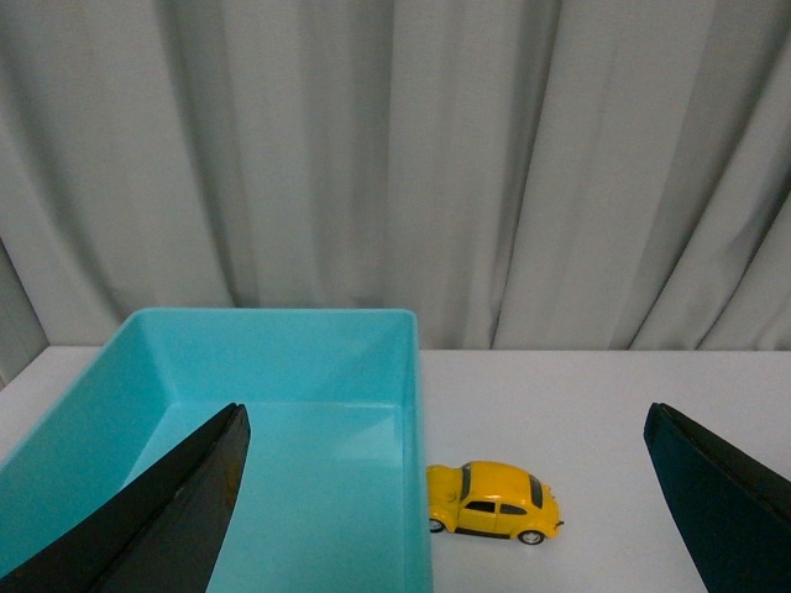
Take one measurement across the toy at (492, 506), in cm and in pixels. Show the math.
Actual size ≈ 5.1 cm
Edges: (489, 535), (499, 462)
Apparent size = √((499 − 489)² + (535 − 462)²) = 74 px
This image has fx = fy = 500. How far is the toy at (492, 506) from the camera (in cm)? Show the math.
Distance from the camera = focal length × actual size ÷ apparent size = 500 × 5.1 ÷ 74 = 34.5 cm
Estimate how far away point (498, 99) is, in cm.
40.2
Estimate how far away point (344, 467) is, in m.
0.41
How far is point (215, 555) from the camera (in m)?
0.09
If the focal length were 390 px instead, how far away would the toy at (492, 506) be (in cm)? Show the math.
Distance from the camera = focal length × actual size ÷ apparent size = 390 × 5.1 ÷ 74 = 26.9 cm
